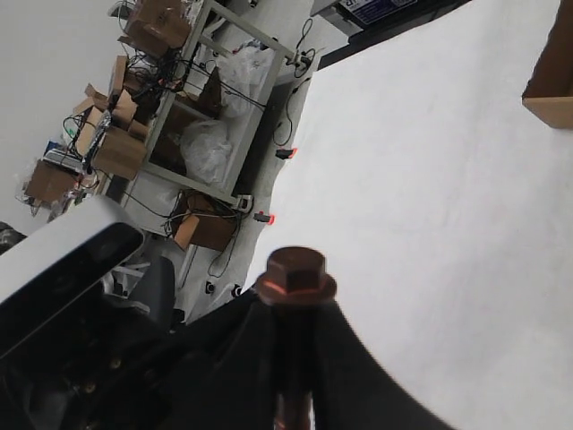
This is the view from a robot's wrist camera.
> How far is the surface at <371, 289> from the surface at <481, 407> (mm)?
173 mm
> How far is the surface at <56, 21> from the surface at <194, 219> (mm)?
2697 mm
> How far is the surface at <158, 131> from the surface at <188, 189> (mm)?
448 mm
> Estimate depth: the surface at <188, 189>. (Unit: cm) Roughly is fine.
271 cm
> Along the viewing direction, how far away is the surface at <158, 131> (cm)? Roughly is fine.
240 cm
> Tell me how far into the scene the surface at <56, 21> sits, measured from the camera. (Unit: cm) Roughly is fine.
397 cm
